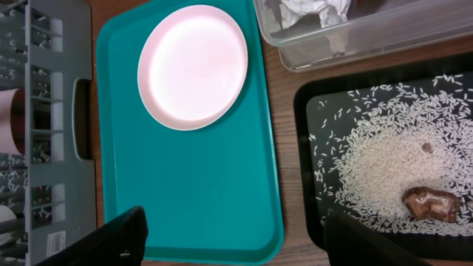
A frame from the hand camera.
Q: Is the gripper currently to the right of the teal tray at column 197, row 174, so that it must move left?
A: yes
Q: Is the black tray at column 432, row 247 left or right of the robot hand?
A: Right, as far as I can tell.
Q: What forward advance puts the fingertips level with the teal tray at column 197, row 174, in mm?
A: Roughly 227 millimeters.
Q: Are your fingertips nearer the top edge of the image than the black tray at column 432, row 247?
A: Yes.
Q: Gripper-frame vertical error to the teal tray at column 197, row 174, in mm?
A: You'd move 136 millimeters down.
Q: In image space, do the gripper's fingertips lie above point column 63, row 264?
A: Yes.
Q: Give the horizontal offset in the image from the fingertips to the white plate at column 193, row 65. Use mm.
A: Should be 65 millimeters left.
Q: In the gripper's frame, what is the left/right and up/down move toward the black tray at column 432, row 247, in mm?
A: Shift 207 millimeters right and 142 millimeters down.
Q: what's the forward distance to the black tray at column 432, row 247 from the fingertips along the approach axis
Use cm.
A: About 10.6 centimeters, forward only.
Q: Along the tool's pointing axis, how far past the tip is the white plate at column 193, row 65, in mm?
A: The white plate at column 193, row 65 is 304 millimeters ahead.
